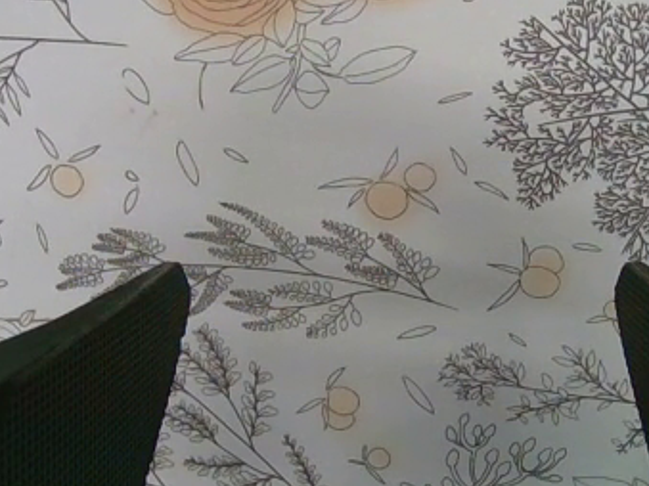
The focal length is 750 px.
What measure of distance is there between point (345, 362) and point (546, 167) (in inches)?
3.10

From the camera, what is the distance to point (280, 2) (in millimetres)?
196

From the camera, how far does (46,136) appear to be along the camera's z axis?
0.215 meters

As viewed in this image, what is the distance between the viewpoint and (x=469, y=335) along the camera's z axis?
21.0 centimetres

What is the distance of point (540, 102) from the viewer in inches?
7.57

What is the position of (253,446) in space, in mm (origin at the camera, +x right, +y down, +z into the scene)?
(-20, 59, 228)

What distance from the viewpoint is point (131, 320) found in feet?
0.408

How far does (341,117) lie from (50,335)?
0.364 ft

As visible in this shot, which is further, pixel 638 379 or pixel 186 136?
pixel 186 136

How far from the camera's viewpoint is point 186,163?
0.691 feet

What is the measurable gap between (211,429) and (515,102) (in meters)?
0.128

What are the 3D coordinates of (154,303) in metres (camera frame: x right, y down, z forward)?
(-0.029, 0.010, 0.134)

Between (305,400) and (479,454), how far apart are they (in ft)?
0.172

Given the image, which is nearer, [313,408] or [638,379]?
[638,379]

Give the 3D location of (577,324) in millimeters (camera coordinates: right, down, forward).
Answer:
(70, 23, 205)

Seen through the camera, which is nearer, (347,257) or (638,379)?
(638,379)

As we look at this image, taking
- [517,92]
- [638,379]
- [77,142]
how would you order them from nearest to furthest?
1. [638,379]
2. [517,92]
3. [77,142]

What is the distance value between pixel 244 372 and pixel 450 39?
110 millimetres

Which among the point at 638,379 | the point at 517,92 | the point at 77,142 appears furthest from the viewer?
the point at 77,142

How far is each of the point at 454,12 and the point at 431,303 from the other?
7.9 centimetres

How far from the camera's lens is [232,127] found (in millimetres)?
206

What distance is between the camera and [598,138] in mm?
192

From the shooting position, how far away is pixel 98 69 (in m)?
0.208
